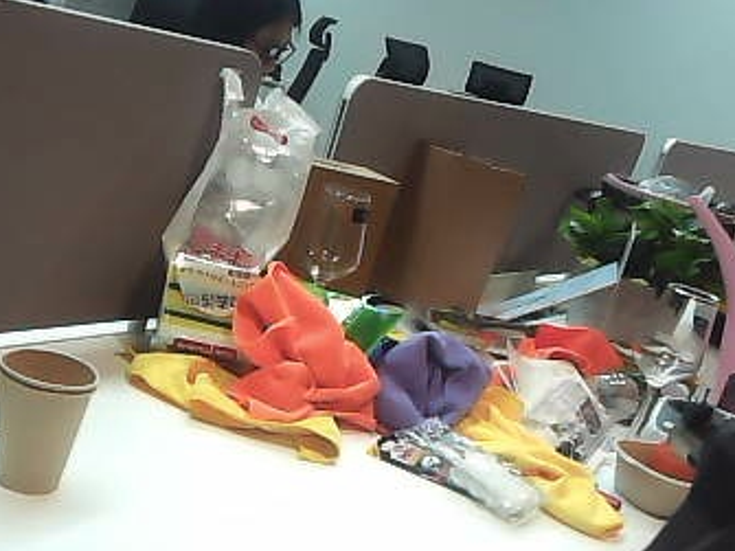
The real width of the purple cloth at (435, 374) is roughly 123 mm.
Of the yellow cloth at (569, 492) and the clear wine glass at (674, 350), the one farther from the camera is the clear wine glass.
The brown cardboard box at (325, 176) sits 1186 mm from the camera.
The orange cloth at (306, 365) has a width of 129 mm.
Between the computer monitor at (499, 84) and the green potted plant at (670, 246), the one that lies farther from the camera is the computer monitor.
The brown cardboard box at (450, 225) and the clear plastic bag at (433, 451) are 546 mm apart.
